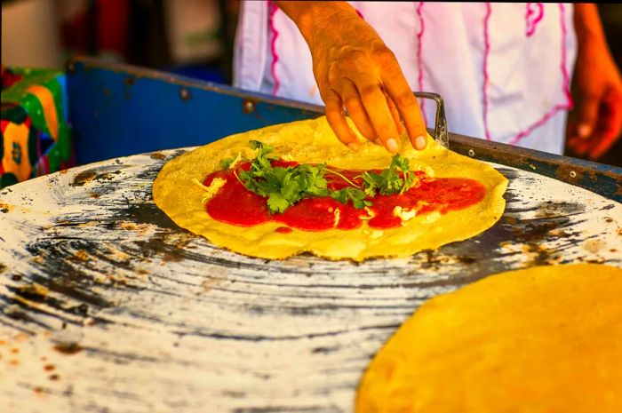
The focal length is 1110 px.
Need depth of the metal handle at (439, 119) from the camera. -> 119.9 cm.
